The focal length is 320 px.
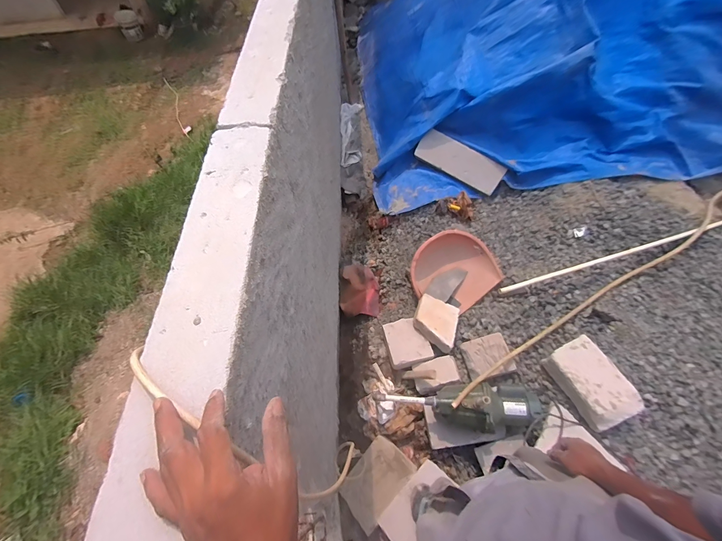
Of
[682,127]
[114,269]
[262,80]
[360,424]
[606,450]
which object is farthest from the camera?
[114,269]

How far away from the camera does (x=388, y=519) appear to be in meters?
1.10

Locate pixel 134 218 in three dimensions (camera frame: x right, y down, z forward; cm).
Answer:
(-147.0, -33.6, 205.5)

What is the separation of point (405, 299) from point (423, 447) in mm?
663

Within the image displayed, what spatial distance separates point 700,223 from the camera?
1.45 metres

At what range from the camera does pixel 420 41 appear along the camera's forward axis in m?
2.00

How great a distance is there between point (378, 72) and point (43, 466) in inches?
105.71

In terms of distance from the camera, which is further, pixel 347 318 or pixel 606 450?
pixel 347 318

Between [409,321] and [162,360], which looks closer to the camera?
[162,360]

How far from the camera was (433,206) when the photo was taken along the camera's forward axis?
71.64 inches

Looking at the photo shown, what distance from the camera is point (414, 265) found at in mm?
1582

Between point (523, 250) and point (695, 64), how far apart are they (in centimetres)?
122.9

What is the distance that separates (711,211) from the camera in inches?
57.89

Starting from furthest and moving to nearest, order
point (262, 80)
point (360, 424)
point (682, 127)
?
point (682, 127) → point (360, 424) → point (262, 80)

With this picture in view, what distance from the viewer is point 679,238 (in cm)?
143.1

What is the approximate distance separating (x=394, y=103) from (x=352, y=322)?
4.861 feet

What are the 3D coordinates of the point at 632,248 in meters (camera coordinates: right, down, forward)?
(1.238, -0.099, 1.441)

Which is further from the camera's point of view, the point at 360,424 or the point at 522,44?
the point at 522,44

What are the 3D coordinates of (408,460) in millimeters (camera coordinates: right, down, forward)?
(182, 730, 1215)

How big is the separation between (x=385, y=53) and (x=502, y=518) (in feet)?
8.22

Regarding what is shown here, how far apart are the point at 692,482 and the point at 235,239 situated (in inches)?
62.63

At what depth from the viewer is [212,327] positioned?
0.35 meters

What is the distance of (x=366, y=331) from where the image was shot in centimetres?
155.9
